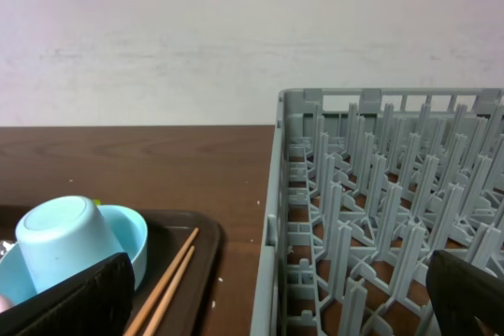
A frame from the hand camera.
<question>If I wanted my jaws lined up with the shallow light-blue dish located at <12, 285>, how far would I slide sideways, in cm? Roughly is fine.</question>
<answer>left by 22</answer>
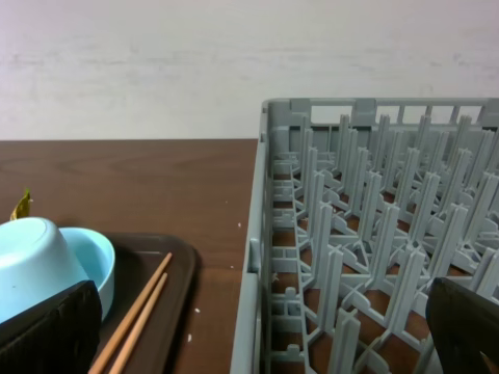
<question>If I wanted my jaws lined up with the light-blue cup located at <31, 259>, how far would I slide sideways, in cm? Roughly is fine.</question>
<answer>left by 16</answer>
